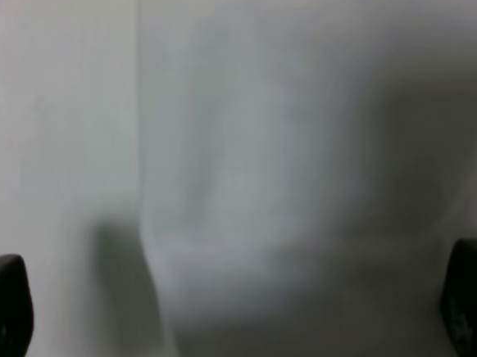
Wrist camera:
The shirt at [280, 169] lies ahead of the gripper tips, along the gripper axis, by 2.6 cm.
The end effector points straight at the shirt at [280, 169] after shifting 1.4 cm right and 2.0 cm up.
